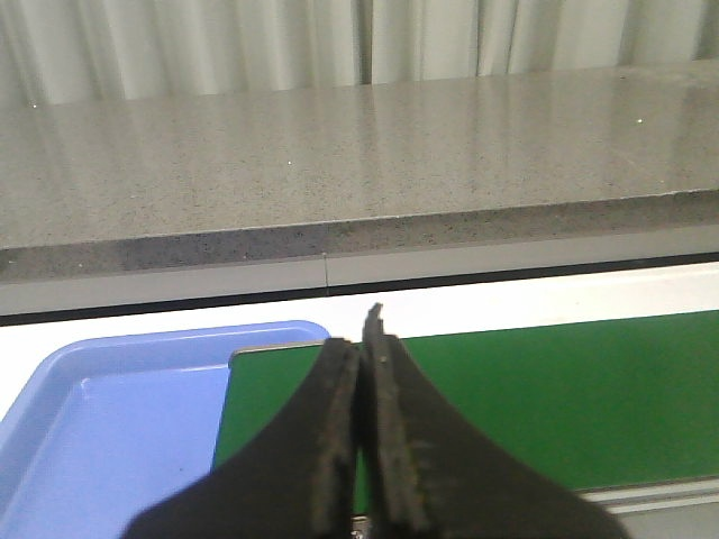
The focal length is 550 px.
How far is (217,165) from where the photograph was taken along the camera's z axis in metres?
0.752

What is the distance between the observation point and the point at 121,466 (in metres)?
0.424

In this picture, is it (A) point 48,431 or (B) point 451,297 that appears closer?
(A) point 48,431

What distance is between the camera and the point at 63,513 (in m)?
0.390

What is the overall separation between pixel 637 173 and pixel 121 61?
3.147ft

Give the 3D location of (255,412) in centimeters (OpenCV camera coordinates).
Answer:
(-7.2, 11.6, 38.0)

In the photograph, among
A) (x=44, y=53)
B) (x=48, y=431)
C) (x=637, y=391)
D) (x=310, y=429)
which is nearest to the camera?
(x=310, y=429)

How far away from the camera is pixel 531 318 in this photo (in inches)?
22.43

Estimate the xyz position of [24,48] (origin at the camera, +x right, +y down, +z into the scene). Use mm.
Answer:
(-664, -386, 1095)

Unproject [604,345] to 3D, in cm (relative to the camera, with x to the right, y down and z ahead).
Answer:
(18.3, 7.6, 41.6)

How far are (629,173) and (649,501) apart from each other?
1.373ft

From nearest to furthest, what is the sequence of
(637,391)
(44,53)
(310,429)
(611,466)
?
(310,429) < (611,466) < (637,391) < (44,53)

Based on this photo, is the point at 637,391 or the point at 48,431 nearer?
the point at 637,391

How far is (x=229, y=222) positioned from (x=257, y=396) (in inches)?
9.71

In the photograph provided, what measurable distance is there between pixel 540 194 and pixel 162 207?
42.6 centimetres

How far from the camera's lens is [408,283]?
24.87 inches

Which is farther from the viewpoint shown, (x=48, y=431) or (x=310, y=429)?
(x=48, y=431)

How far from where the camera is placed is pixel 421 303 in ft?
1.980

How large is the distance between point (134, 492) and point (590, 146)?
0.646m

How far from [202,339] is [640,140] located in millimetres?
601

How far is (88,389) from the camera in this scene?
503 millimetres

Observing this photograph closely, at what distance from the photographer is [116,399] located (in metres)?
0.490

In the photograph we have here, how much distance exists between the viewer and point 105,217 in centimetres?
61.7
